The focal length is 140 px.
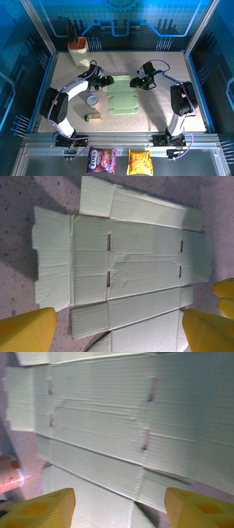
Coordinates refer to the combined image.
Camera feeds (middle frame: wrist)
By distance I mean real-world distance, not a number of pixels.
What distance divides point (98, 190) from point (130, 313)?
16.4 cm

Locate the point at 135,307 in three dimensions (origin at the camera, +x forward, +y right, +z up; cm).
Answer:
(20.6, 2.7, -6.3)

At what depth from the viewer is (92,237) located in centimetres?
16.3

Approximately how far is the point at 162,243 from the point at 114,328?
14.3 cm

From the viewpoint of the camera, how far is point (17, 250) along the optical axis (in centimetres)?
12.8

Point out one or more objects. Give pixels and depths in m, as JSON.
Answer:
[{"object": "card", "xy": [124, 271], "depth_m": 0.191}]

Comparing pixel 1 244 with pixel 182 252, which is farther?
pixel 182 252

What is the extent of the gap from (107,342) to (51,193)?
186 mm

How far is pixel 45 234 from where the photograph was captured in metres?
0.14

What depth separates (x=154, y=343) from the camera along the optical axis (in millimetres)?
234

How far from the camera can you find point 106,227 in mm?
171

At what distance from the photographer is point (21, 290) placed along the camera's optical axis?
0.13 m

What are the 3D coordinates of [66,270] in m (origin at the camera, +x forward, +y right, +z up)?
(0.151, -0.054, -0.007)

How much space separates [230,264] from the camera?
0.36 meters

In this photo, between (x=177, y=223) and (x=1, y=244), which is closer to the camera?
(x=1, y=244)

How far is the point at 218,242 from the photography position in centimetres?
31.9

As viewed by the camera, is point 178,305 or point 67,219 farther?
point 178,305

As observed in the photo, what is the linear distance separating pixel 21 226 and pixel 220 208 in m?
0.37
